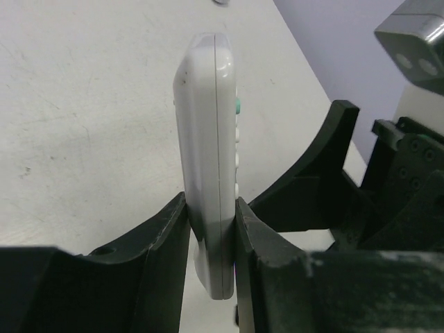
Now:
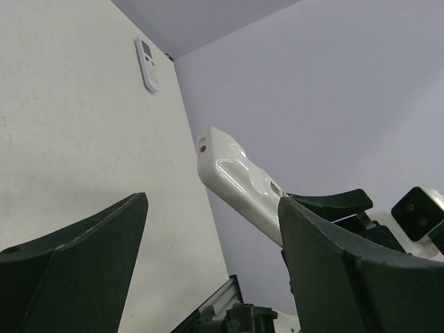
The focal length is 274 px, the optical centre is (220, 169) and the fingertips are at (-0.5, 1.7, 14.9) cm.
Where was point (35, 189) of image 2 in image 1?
[126, 171]
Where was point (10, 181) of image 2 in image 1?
[101, 172]
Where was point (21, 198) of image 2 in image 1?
[116, 184]
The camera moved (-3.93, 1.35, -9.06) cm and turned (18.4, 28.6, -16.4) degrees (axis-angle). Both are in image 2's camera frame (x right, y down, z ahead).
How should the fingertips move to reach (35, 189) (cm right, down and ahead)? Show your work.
In image 1: (126, 171)
Lens distortion: small
Without the rotation = (126, 171) rotated by (-18.4, -28.6, 16.4) degrees = (-100, 216)
Parallax in x = -100 - 35 = -135 px
Pixels from centre = -100 - 220 = -320 px
Depth = (focal length * move right - pixels from centre * move ahead) / parallax = (274 * (-3.93) - (-320) * (-9.06)) / (-135) = (-1076.82 - 2899.2) / (-135) = -3976.02 / (-135) = 29.5 cm
Right of the camera ≈ -20.3 cm
Down from the camera ≈ 2.2 cm
From the fingertips = (right, down, depth) - fingertips = (-20.3, 2.2, 29.5) - (-0.5, 1.7, 14.9) = (-19.8, 0.5, 14.6) cm
Would the fingertips close on that exact spot? no
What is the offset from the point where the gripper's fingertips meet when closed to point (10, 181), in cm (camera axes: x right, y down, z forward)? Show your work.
In image 1: (101, 172)
Lens distortion: small
Without the rotation = (101, 172) rotated by (-18.4, -28.6, 16.4) degrees = (-152, 207)
Parallax in x = -152 - 10 = -162 px
Pixels from centre = -152 - 220 = -372 px
Depth = (focal length * move right - pixels from centre * move ahead) / parallax = (274 * (-3.93) - (-372) * (-9.06)) / (-162) = (-1076.82 - 3370.32) / (-162) = -4447.14 / (-162) = 27.5 cm
Right of the camera ≈ -21.4 cm
Down from the camera ≈ 1.2 cm
From the fingertips = (right, down, depth) - fingertips = (-21.4, 1.2, 27.5) - (-0.5, 1.7, 14.9) = (-20.9, -0.5, 12.6) cm
Would the fingertips close on that exact spot? no
